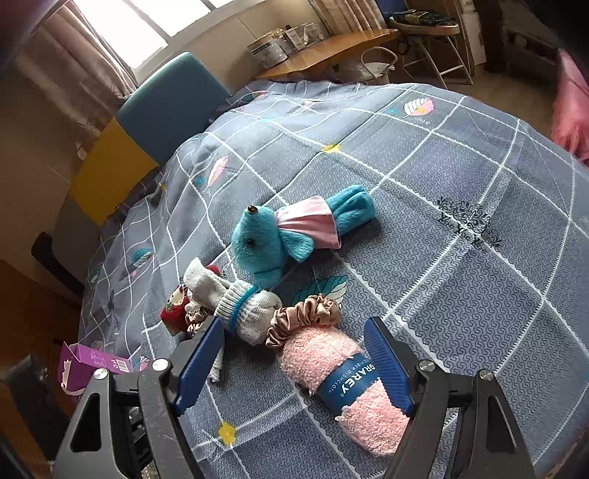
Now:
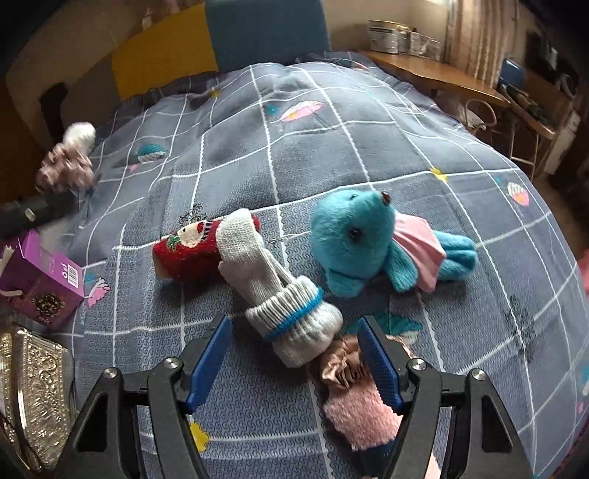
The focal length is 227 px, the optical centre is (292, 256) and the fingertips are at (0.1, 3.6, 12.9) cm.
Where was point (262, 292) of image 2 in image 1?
[217, 298]
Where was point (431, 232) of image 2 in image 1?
[321, 202]
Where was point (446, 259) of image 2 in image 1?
[340, 215]
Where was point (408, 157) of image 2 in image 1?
[300, 153]
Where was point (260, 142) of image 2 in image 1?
[201, 211]
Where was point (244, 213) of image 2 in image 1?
[196, 260]
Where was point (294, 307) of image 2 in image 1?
[236, 298]
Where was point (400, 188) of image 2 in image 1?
[300, 182]
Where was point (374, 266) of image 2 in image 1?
[275, 255]
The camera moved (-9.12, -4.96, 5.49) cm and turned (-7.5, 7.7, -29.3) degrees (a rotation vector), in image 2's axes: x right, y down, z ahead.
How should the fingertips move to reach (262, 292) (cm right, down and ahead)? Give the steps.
Match in image 1: (217, 298)
Lens distortion: too large to triangulate
Depth by eye ≈ 14.5 cm
Right of the camera = (x - centre x) × depth / focal length = (262 - 292) × 14.5 / 227 = -1.9 cm
Down from the camera = (y - centre y) × depth / focal length = (292 - 256) × 14.5 / 227 = 2.3 cm
From the fingertips = (right, down, depth) - fingertips = (-1.9, 2.3, 14.5) - (0.1, 3.6, 12.9) = (-2.0, -1.3, 1.6) cm
Would the fingertips close on that exact spot? no
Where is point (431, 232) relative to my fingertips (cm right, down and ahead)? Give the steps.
Match in image 1: (321, 202)
Lens distortion: too large to triangulate
Depth by eye ≈ 17.0 cm
Right of the camera ≈ 12.1 cm
Down from the camera ≈ -2.2 cm
From the fingertips = (right, down, depth) - fingertips = (12.1, -2.2, 17.0) - (0.1, 3.6, 12.9) = (12.0, -5.8, 4.1) cm
Would the fingertips close on that exact spot? no
